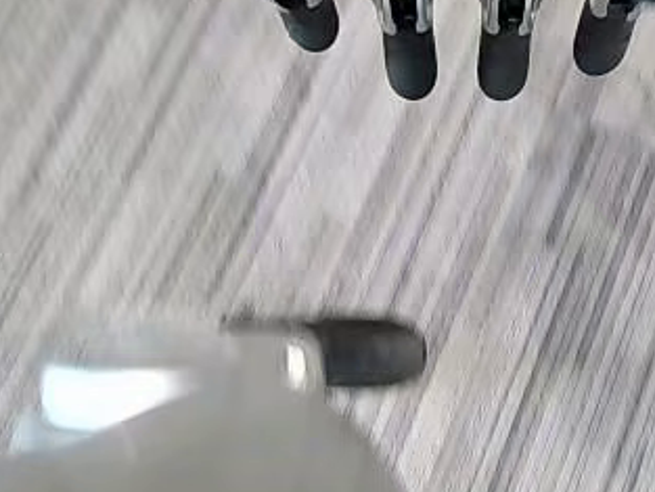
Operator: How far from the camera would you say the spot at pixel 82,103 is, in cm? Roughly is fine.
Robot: 56 cm
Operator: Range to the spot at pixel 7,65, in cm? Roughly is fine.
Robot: 56 cm
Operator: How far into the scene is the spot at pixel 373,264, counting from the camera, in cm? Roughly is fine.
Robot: 55 cm
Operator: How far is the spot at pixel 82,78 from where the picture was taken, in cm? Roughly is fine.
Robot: 56 cm
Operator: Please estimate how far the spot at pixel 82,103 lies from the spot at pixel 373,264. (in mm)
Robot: 253 mm
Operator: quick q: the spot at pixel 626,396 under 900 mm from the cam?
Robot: yep
